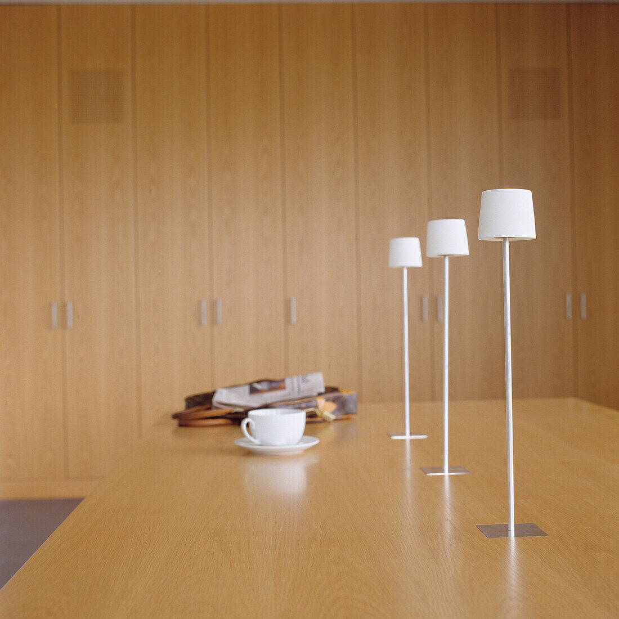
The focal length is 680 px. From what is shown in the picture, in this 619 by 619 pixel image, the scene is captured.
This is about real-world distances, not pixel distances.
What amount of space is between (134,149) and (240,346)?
126 cm

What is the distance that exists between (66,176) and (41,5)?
3.17 feet

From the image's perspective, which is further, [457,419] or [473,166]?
[473,166]

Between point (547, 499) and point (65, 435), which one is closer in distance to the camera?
point (547, 499)

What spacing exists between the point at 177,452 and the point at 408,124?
115 inches

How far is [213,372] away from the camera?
381 cm

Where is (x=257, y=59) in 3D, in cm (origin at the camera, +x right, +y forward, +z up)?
(-29, 383, 142)

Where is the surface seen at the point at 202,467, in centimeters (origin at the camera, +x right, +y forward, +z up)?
(-20, 127, -30)

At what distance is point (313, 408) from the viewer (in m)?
1.75

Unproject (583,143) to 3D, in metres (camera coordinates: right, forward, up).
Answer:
(1.59, 3.92, 0.96)

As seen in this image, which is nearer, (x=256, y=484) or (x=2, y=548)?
(x=256, y=484)

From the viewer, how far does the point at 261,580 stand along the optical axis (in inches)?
28.9

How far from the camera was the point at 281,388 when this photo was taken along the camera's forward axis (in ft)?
6.02

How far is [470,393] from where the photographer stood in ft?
12.8

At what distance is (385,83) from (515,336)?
1627mm

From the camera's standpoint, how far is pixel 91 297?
3.81 metres

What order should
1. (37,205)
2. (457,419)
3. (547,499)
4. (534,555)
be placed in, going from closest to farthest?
(534,555) → (547,499) → (457,419) → (37,205)

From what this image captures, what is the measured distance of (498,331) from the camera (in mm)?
3865

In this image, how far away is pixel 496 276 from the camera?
12.7ft

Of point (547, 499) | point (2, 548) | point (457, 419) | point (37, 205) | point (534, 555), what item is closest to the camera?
point (534, 555)

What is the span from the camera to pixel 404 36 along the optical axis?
152 inches

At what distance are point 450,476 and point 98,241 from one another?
10.1 feet

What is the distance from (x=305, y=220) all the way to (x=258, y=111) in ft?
2.22
